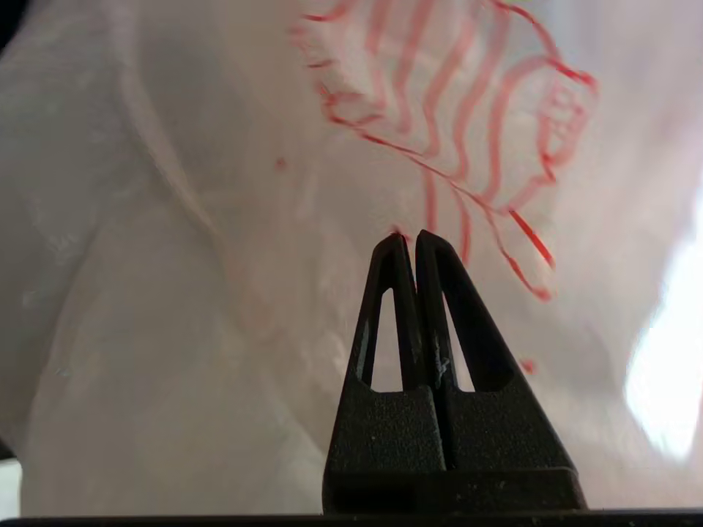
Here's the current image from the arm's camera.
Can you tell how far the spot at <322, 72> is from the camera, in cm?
18.2 cm.
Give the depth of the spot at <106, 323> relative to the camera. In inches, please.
6.8 in.
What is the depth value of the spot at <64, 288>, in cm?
17.8 cm.
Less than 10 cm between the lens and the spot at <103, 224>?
No.
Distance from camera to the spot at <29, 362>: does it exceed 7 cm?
Yes.
